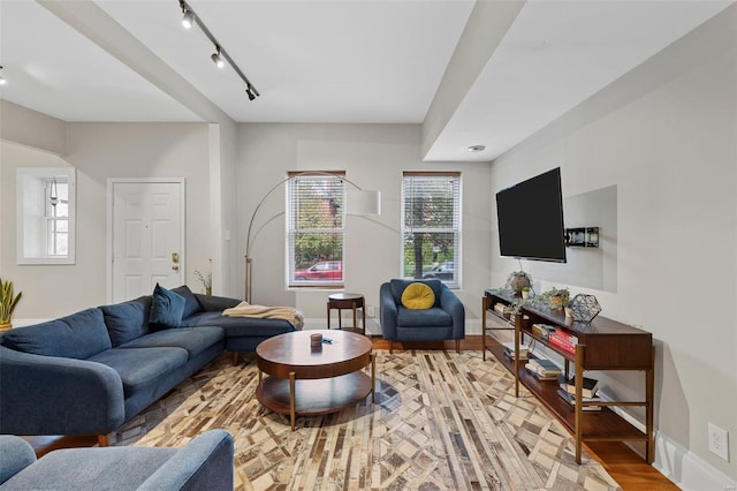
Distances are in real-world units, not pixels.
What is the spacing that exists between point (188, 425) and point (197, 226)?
2698mm

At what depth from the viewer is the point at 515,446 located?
2035mm

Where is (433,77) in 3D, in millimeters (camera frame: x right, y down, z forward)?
(648, -1668, 3258)

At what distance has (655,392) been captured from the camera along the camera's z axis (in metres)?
1.90

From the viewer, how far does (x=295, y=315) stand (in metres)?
3.52

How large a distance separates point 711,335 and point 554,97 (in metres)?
1.80

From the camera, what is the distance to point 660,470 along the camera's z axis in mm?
1828

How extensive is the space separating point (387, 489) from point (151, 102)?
4128 millimetres

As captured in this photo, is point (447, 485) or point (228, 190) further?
point (228, 190)

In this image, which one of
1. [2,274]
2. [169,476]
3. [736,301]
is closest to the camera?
[169,476]

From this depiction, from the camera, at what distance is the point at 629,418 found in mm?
2117

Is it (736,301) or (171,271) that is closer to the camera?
(736,301)

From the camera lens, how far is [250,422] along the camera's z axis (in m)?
2.31

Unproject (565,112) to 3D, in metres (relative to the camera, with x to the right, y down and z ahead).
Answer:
(1.68, -1.13, 2.78)

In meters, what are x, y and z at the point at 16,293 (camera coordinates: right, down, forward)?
(-4.58, 0.62, 4.26)

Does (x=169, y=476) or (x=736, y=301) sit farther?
(x=736, y=301)

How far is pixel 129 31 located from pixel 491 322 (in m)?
4.79

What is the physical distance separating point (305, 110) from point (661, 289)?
3.84 m

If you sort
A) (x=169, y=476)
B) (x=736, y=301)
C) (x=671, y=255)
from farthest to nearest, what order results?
(x=671, y=255) → (x=736, y=301) → (x=169, y=476)

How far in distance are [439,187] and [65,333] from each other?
13.7 feet

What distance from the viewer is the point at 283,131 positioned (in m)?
4.56

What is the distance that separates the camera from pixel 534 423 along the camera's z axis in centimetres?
230

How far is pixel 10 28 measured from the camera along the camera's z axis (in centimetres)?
231
